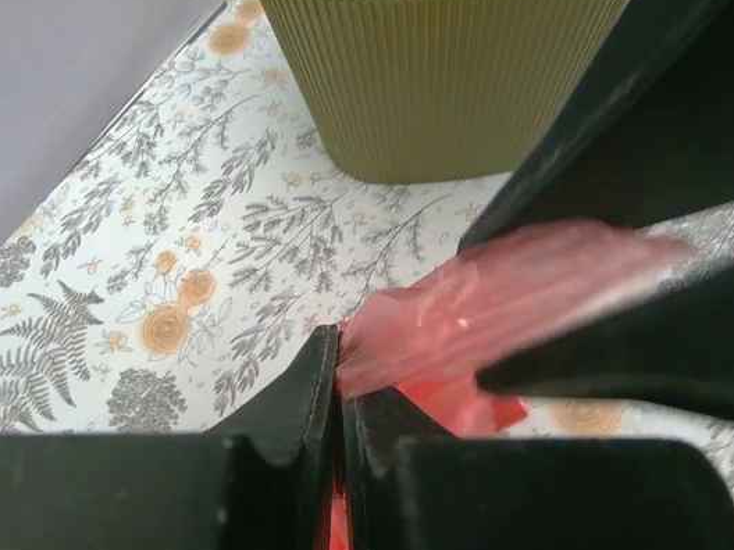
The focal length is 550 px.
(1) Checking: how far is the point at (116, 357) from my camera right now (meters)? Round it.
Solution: ~0.42 m.
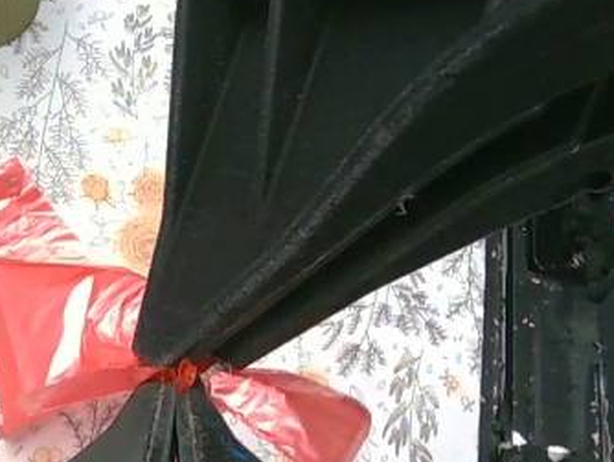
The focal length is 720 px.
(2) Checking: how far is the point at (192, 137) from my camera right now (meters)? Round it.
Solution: ~0.14 m.
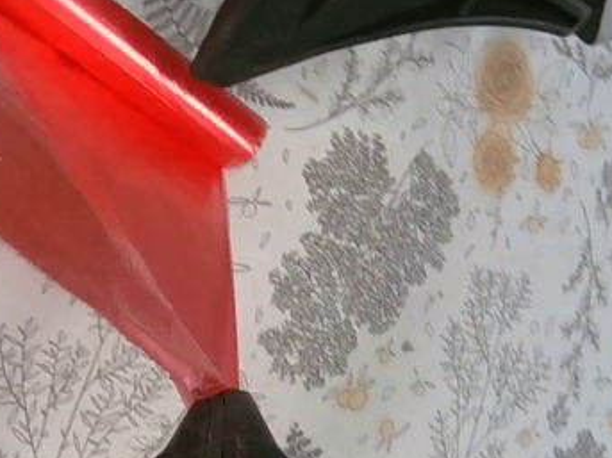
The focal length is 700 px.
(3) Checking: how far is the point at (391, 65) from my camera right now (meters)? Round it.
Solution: ~0.34 m.
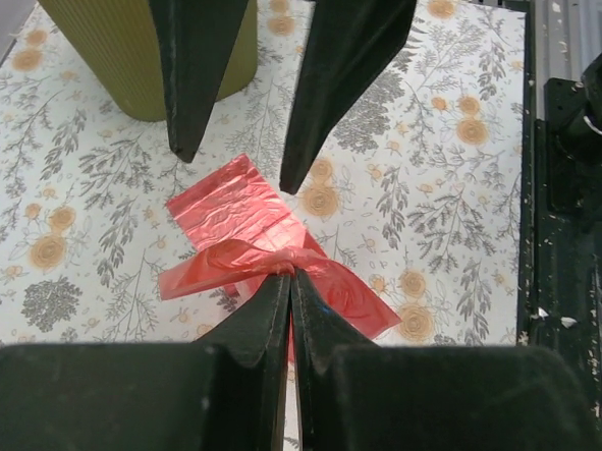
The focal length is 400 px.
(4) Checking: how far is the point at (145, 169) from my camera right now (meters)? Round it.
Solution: ~0.48 m.
